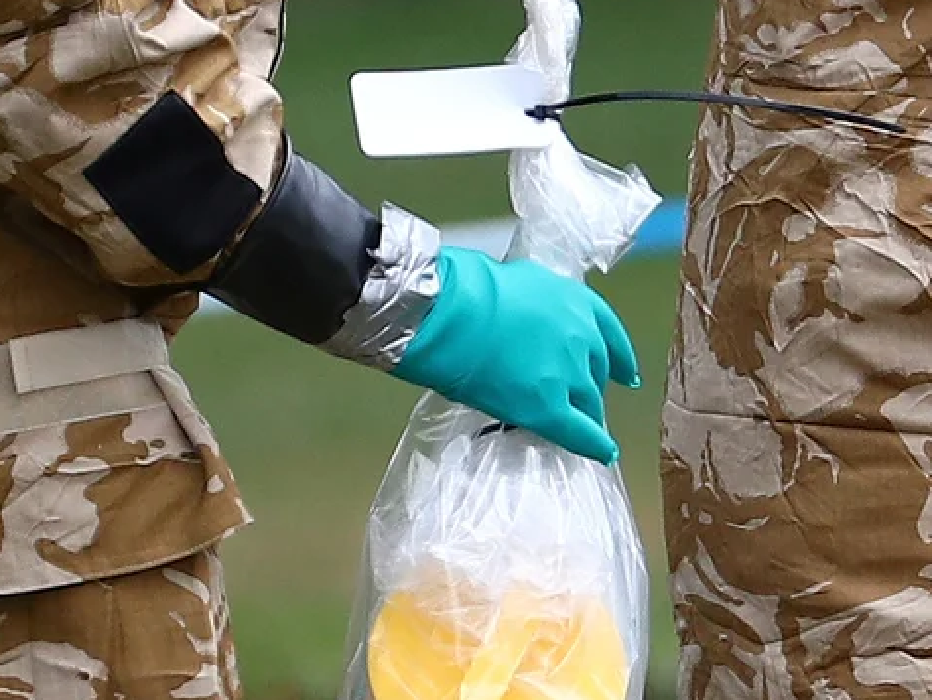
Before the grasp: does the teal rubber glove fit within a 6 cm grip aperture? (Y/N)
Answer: N
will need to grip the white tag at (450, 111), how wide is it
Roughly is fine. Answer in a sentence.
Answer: A grasp on the white tag at (450, 111) requires a jaw opening of about 5 cm.
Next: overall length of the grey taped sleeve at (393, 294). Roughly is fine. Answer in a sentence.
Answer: Physically, the grey taped sleeve at (393, 294) is about 9 cm in length.
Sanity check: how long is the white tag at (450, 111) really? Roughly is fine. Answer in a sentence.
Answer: The longest visible dimension of the white tag at (450, 111) is 12 cm.
